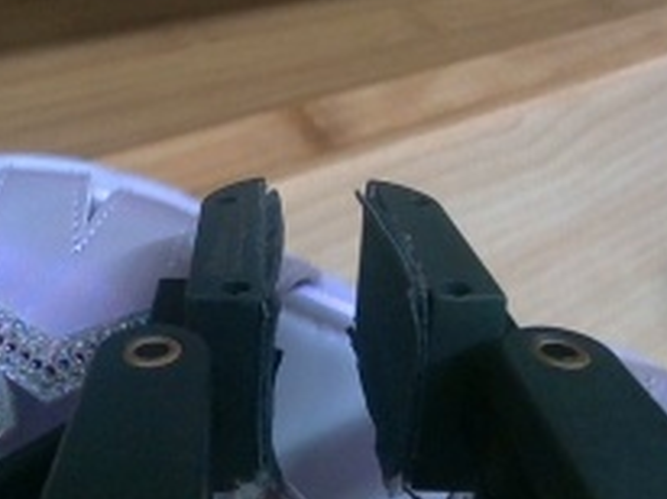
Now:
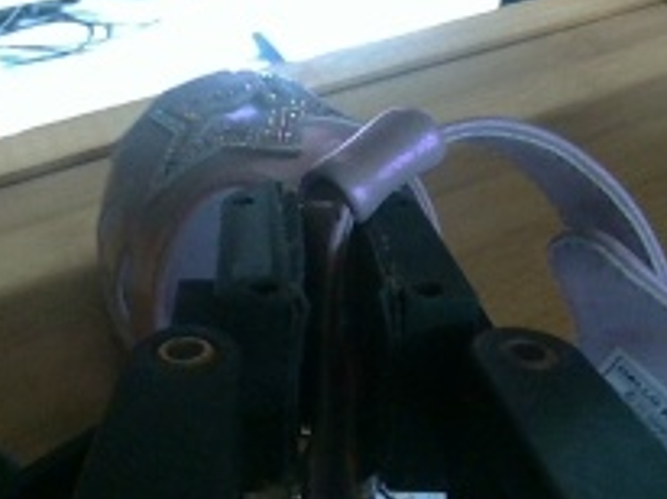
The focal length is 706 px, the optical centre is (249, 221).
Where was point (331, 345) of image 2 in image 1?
moved
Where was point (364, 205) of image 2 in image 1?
moved
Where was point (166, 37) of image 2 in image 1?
out of view
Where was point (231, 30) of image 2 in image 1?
out of view
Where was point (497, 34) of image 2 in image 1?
out of view
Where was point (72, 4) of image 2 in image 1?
out of view
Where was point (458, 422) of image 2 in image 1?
on the gripper
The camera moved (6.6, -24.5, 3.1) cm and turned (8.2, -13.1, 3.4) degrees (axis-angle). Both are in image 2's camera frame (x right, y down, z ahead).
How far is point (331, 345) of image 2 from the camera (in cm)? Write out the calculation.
Same point in image 1: it moved, so can't triangulate
Depth ≈ 9.2 cm
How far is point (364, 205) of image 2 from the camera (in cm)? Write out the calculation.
Same point in image 1: it moved, so can't triangulate
Depth ≈ 9.6 cm
